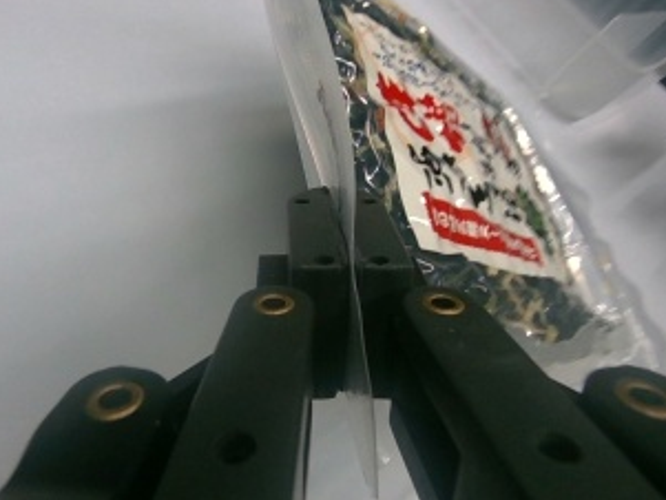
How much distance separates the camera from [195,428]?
0.054m

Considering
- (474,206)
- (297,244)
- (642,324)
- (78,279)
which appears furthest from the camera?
(642,324)

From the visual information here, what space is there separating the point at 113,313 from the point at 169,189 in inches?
2.04

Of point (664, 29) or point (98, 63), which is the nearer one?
point (98, 63)

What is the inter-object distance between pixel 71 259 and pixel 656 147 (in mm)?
446

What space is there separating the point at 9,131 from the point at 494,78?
0.987 feet

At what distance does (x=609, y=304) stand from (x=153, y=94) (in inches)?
9.54

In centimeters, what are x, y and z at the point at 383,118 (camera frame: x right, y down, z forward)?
(1.7, -4.6, 16.7)

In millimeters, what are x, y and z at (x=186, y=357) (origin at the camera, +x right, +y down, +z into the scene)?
(-44, 32, 141)

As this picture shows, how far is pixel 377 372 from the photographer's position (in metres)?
0.087

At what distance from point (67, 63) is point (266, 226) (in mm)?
100

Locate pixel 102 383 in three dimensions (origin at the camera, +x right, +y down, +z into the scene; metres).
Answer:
(-0.030, 0.017, 0.060)

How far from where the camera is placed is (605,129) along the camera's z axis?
381 mm

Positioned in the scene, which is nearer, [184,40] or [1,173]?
[1,173]

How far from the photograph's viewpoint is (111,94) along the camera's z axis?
0.180 meters

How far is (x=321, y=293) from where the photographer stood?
0.086m

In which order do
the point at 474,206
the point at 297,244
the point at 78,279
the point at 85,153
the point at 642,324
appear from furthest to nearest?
the point at 642,324 → the point at 474,206 → the point at 85,153 → the point at 78,279 → the point at 297,244

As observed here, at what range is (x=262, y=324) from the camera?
7.3 centimetres

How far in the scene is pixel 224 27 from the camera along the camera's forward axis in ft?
0.766

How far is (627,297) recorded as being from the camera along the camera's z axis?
10.60 inches

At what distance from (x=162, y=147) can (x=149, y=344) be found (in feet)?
0.257

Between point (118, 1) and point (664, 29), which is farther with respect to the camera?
point (664, 29)

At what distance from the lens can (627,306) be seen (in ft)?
0.869
